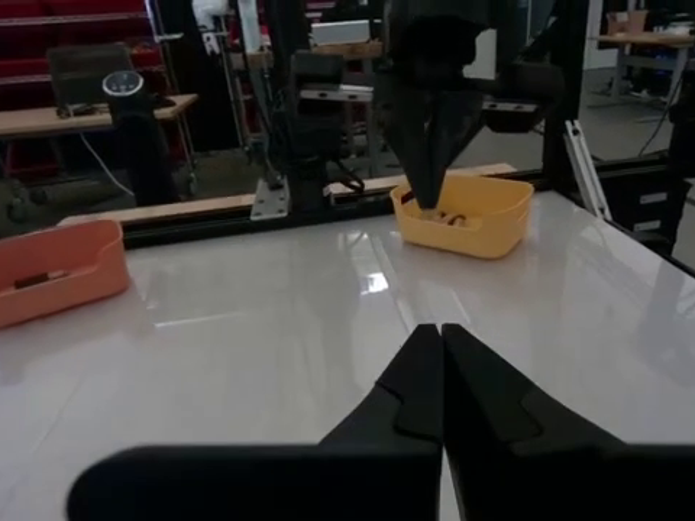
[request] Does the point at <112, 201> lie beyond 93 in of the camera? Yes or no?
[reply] yes
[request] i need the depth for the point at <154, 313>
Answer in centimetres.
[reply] 49 cm
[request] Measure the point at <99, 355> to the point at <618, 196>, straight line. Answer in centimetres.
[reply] 69 cm
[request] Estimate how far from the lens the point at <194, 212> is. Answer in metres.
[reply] 0.70 m
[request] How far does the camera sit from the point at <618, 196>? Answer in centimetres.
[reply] 67 cm
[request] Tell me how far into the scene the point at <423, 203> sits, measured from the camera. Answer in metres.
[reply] 0.32 m
